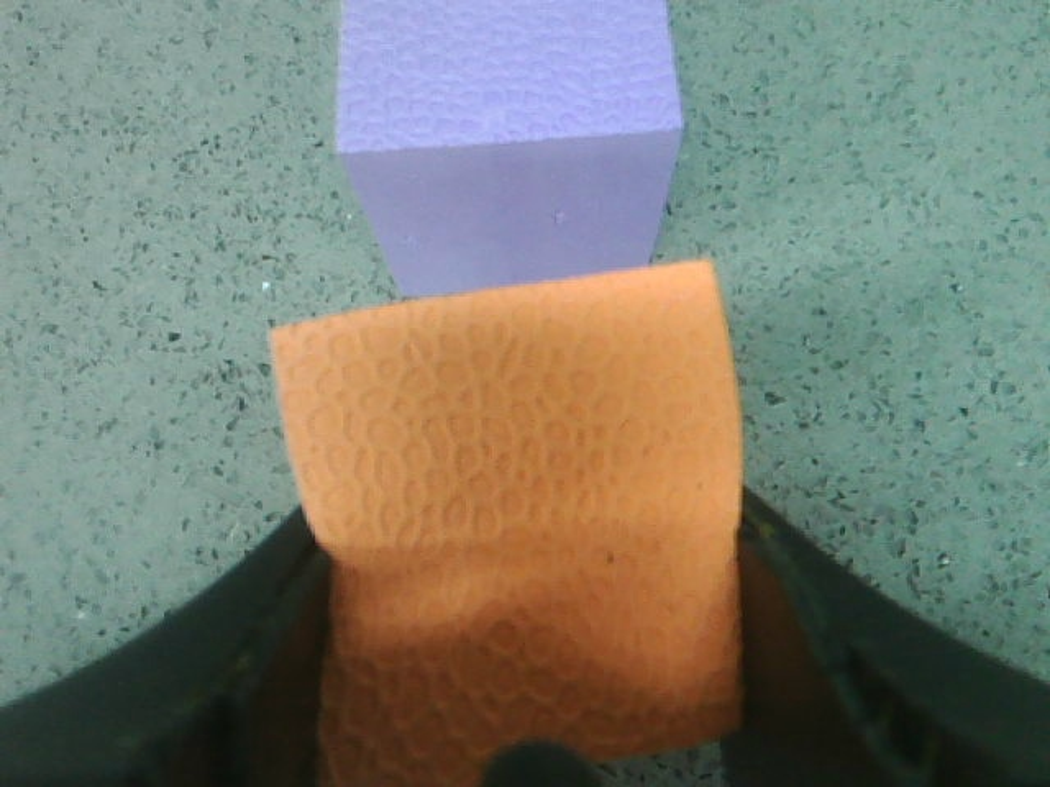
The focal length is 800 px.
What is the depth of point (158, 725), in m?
0.063
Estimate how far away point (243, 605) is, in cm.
8.3
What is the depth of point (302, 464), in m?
0.095
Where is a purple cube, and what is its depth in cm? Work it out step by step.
Location: (509, 131)
Edge pixels: (338, 148), (678, 148)
Size in pixels = 678 - 338 = 340 px
Physical size ~ 5.9 cm
Distance = focal length * physical size / size in pixels = 800 * 5.9 / 340 = 13.9 cm
